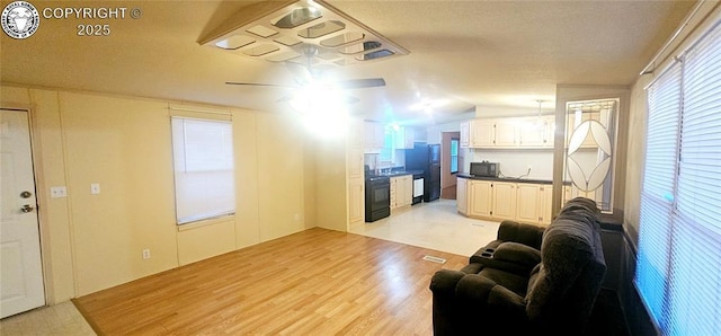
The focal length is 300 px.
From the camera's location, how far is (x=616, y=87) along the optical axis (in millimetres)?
3062

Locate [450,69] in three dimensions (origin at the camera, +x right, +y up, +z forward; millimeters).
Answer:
(822, 905, 2762)

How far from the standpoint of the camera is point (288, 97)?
2.60m

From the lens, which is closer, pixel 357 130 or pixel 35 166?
pixel 35 166

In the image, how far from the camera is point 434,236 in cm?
512

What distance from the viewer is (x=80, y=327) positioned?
2609 mm

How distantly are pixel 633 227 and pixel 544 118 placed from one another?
11.7 feet

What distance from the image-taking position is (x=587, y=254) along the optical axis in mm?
1457

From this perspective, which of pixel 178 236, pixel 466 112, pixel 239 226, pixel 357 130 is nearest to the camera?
pixel 178 236

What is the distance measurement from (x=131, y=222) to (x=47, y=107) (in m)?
1.41

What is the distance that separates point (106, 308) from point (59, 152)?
1630mm

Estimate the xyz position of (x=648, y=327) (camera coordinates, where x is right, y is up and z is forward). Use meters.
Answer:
(1.78, -0.99, 1.86)

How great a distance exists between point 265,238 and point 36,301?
262 cm

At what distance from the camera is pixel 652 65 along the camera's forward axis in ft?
7.14

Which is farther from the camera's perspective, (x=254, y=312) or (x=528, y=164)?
(x=528, y=164)

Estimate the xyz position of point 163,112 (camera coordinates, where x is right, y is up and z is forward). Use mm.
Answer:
(-2456, 697, 3760)

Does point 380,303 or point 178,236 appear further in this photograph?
point 178,236

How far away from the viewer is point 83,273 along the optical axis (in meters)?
3.21

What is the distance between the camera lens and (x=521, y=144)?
6.00 metres

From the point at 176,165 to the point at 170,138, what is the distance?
0.35 m

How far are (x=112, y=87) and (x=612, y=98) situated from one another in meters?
5.14

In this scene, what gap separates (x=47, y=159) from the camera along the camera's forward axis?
9.80ft

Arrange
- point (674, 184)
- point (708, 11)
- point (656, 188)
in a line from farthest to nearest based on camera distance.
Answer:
point (656, 188) → point (674, 184) → point (708, 11)
